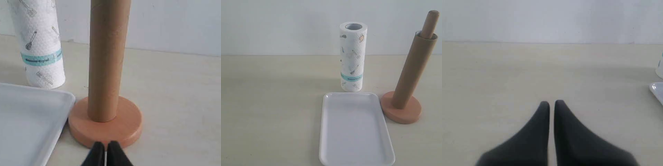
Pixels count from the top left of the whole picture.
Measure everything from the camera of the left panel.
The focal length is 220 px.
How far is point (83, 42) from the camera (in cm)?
68.7
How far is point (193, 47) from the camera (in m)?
0.633
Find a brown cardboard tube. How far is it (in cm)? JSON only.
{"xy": [106, 58], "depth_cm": 30.0}
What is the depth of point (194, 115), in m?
0.419
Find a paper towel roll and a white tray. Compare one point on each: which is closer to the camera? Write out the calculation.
Paper towel roll: at (39, 42), depth ≈ 40.7 cm
White tray: at (5, 134), depth ≈ 35.9 cm
Depths: 35.9 < 40.7
Closer to the camera: white tray
